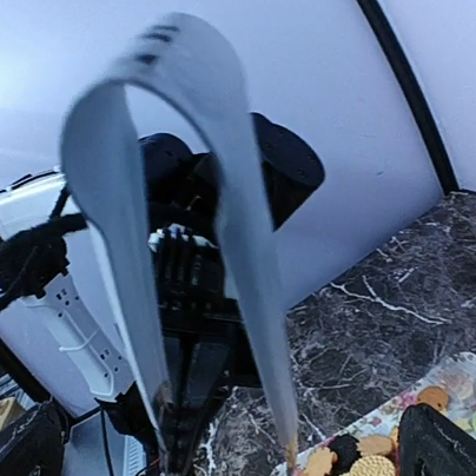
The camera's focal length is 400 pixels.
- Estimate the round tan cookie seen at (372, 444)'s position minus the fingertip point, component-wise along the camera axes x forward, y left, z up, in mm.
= (292, -160, -189)
